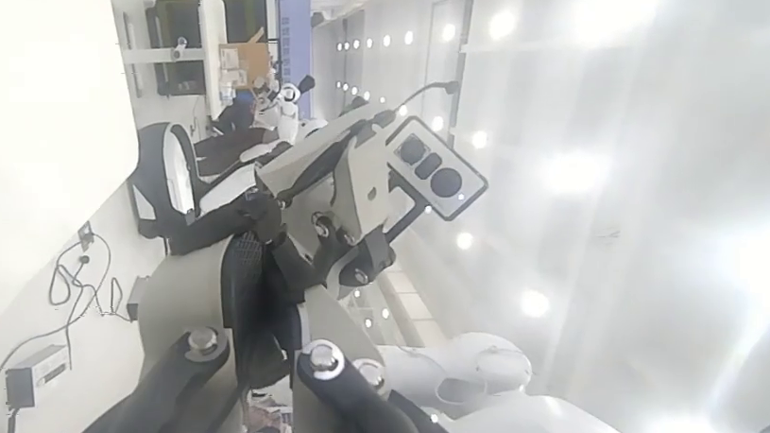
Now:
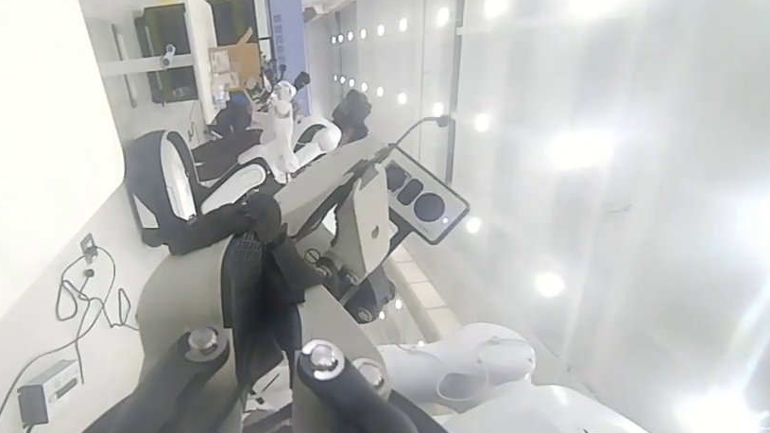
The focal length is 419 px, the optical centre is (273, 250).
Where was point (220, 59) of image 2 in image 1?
[230, 55]
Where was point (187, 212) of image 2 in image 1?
[186, 206]
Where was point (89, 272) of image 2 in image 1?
[84, 259]
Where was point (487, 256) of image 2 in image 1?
[477, 272]
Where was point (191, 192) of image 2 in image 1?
[190, 186]
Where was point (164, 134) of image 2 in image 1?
[168, 126]
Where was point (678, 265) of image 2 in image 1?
[661, 292]
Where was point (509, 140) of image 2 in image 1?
[506, 159]
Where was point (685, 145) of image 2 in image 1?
[676, 176]
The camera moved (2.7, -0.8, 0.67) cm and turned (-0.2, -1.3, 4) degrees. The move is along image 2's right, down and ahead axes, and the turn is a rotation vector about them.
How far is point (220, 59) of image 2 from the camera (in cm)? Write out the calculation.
Same point in image 1: (230, 55)
Lens distortion: small
With the camera's turn undone = (230, 55) rotated by (0.2, 1.3, -4) degrees = (226, 57)
Shift in x = 226 - 220 = 6 px, too small to triangulate
Estimated depth ~ 234.2 cm
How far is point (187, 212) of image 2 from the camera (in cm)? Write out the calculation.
Same point in image 1: (186, 206)
Lens distortion: small
With the camera's turn undone = (186, 206) rotated by (0.2, 1.3, -4) degrees = (193, 211)
Shift in x = 193 - 187 = 6 px, too small to triangulate
Estimated depth ~ 260.2 cm
